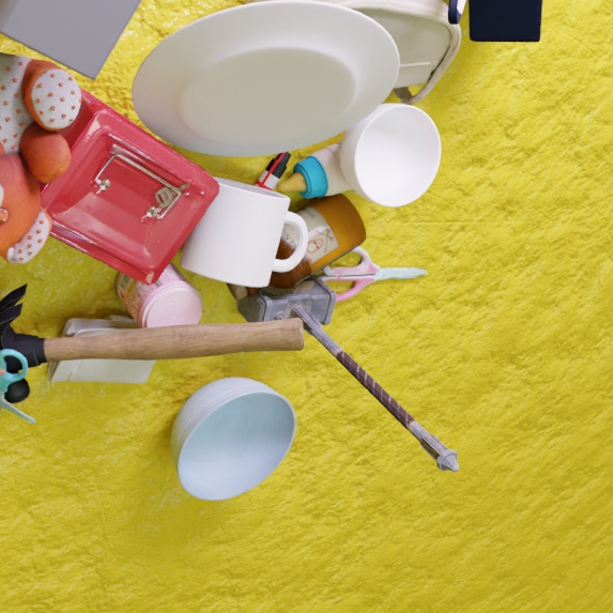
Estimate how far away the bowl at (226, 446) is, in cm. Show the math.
Edge pixels: (171, 435), (295, 435)
True size: about 14.2 cm
Size in the image = 295 - 171 = 124 px
Focal length: about 980 px
Distance = focal length * true size / size in the image = 980 * 14.2 / 124 = 112.2 cm
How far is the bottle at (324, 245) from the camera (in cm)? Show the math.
Edge pixels: (231, 291), (355, 208)
True size: about 16.1 cm
Size in the image = sqrt((355 - 231)^2 + (291 - 208)^2) = 149 px
Distance = focal length * true size / size in the image = 980 * 16.1 / 149 = 105.9 cm
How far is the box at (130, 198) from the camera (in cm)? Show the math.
Edge pixels: (63, 133), (198, 222)
True size: about 14.8 cm
Size in the image = sqrt((198 - 63)^2 + (222 - 133)^2) = 162 px
Distance = focal length * true size / size in the image = 980 * 14.8 / 162 = 89.5 cm
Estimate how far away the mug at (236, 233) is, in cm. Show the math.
Edge pixels: (197, 223), (304, 255)
True size: about 11.1 cm
Size in the image = sqrt((304 - 197)^2 + (255 - 223)^2) = 112 px
Distance = focal length * true size / size in the image = 980 * 11.1 / 112 = 97.1 cm
